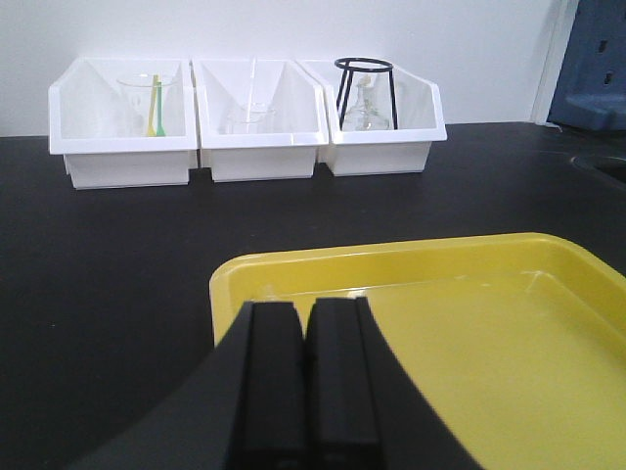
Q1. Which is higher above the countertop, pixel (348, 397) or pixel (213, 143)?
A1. Pixel (348, 397) is higher.

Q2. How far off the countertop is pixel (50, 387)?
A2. It's 0.0 inches up.

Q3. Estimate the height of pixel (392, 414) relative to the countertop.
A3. Its height is 7.6 inches.

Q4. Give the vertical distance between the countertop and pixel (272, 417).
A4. Its height is 7.5 inches.

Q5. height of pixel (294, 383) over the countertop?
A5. Its height is 7.5 inches.

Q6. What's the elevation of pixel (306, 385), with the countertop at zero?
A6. Its height is 7.5 inches.

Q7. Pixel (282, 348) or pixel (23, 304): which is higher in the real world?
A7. It's pixel (282, 348).

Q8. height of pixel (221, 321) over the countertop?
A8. Its height is 1.3 inches.

